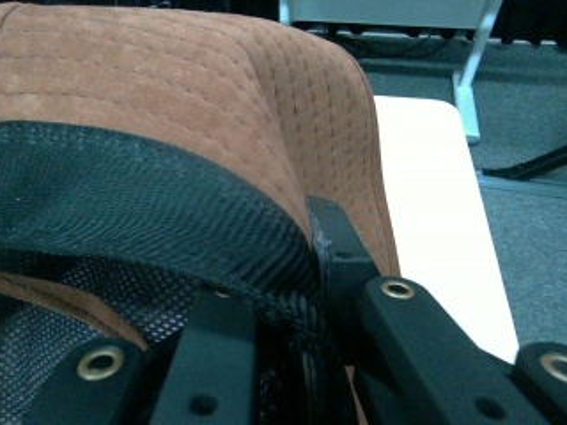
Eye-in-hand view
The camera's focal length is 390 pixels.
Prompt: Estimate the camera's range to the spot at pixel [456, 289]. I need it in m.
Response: Approximately 0.289 m

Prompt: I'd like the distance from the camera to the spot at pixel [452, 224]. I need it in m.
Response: Approximately 0.333 m

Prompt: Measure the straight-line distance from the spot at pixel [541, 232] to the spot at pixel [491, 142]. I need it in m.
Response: Approximately 0.406 m

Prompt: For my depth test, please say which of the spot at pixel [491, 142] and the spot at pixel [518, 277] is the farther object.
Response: The spot at pixel [491, 142]

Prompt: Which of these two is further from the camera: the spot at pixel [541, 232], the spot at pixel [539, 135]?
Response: The spot at pixel [539, 135]

